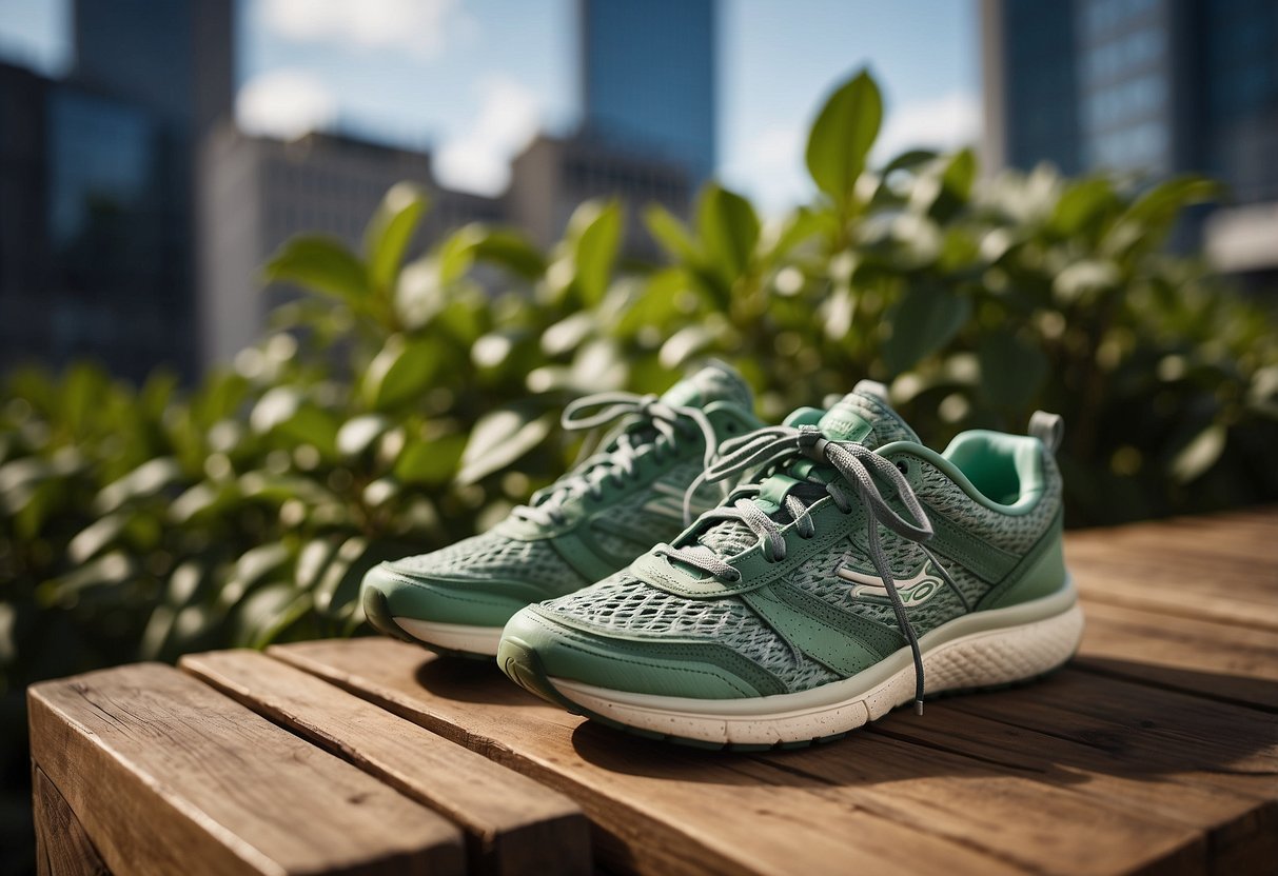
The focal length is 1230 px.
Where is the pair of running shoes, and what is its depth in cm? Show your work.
Location: (755, 568)
Endpoints: (367, 598), (1057, 546)
Size in the image = sqrt((1057 - 367)**2 + (598 - 546)**2) = 692 px
Physical size ~ 31.6 cm
Depth = focal length * physical size / size in the image = 1230 * 31.6 / 692 = 56.2 cm
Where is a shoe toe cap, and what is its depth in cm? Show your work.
Location: (623, 661)
Endpoints: (499, 646), (779, 682)
Size in the image = sqrt((779 - 499)**2 + (682 - 646)**2) = 282 px
Physical size ~ 11.4 cm
Depth = focal length * physical size / size in the image = 1230 * 11.4 / 282 = 49.7 cm
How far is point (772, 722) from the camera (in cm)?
50.8
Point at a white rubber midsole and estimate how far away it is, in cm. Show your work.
Location: (870, 689)
Endpoints: (571, 700), (1081, 635)
Size in the image = sqrt((1081 - 571)**2 + (700 - 635)**2) = 514 px
Physical size ~ 22.8 cm
Depth = focal length * physical size / size in the image = 1230 * 22.8 / 514 = 54.6 cm
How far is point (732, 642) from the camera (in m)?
0.511
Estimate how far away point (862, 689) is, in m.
0.535
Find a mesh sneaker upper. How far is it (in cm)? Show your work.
Location: (814, 574)
Endpoints: (542, 608), (1056, 501)
Size in the image = sqrt((1056 - 542)**2 + (608 - 501)**2) = 525 px
Physical size ~ 22.9 cm
Depth = focal length * physical size / size in the image = 1230 * 22.9 / 525 = 53.7 cm
